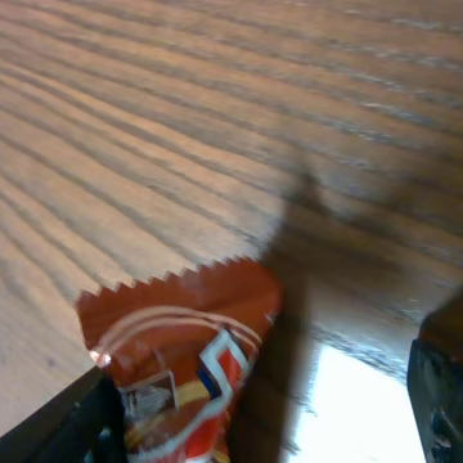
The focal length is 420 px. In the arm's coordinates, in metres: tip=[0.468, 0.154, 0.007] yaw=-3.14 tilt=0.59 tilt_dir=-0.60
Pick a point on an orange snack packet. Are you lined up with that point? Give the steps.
Orange snack packet: at (174, 328)
Where the gripper would land: (299, 352)
Error right in the picture ~ -0.012 m
Error up in the picture ~ 0.015 m
Picture right, in the arm's axes = (cos(yaw), sin(yaw)) = (cos(-3.14), sin(-3.14)) = (-1.000, -0.002)
Picture up, in the arm's axes = (-sin(yaw), cos(yaw)) = (0.002, -1.000)
Move = error right * picture right + error up * picture up = -0.012 * (-1.000, -0.002) + 0.015 * (0.002, -1.000) = (0.012, -0.015) m
Goal = tip + move = (0.468, 0.154) + (0.012, -0.015) = (0.480, 0.139) m
Distance to move = sqrt(0.012**2 + (-0.015)**2) = 0.019 m
Lined up (within 0.02 m)? 0.019 < 0.02, so yes
